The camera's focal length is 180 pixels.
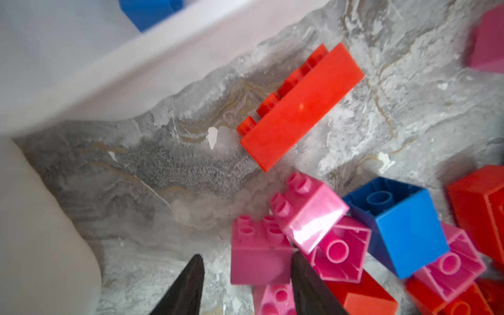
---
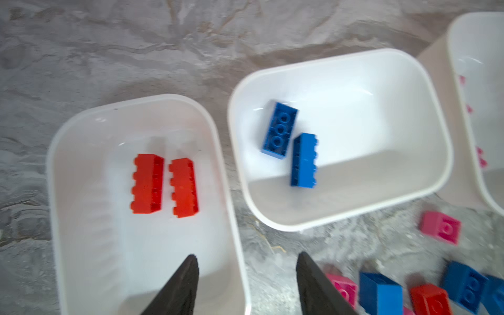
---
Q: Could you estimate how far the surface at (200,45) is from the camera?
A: 264mm
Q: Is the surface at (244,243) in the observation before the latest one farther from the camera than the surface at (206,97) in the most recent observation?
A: nope
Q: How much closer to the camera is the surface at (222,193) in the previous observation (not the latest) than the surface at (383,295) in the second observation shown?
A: 93mm
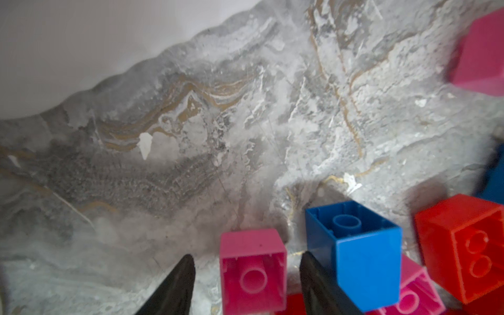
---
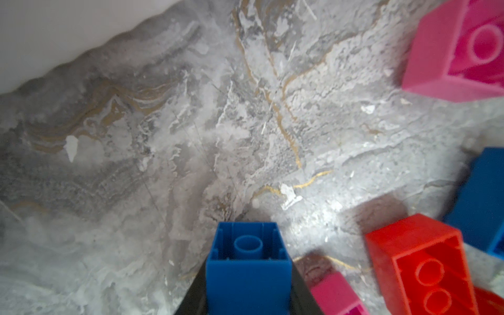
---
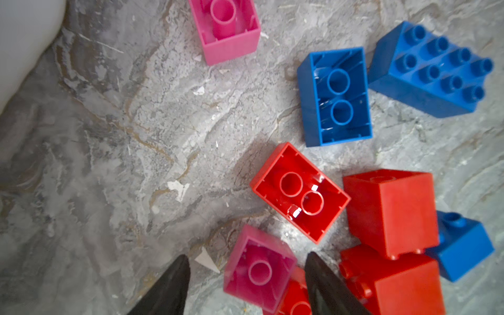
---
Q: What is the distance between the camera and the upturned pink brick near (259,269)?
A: 102mm
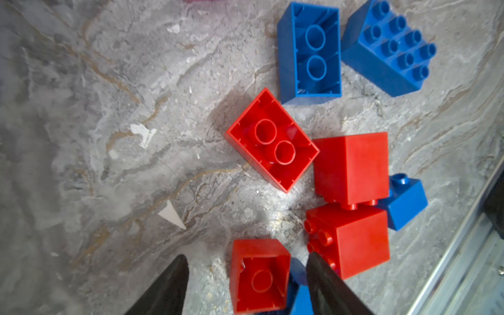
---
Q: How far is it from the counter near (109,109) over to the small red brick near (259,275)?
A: 124mm
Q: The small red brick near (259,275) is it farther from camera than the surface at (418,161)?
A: nope
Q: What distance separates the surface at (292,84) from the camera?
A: 102mm
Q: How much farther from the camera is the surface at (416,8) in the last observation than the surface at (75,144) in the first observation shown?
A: 42mm
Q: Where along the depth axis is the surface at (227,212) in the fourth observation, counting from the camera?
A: 99mm
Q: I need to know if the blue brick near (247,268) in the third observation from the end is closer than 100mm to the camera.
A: yep
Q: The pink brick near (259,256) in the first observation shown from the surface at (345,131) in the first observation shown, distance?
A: 91mm
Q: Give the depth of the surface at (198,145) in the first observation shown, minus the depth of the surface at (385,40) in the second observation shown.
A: -176mm
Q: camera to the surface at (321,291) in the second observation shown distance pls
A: 66mm
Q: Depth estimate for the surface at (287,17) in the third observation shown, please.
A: 88mm
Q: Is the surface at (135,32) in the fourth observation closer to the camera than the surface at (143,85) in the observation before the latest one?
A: yep
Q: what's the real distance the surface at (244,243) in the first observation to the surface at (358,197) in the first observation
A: 82mm
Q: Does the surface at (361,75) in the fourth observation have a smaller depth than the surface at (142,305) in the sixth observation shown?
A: nope
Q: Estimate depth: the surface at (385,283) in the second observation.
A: 219mm
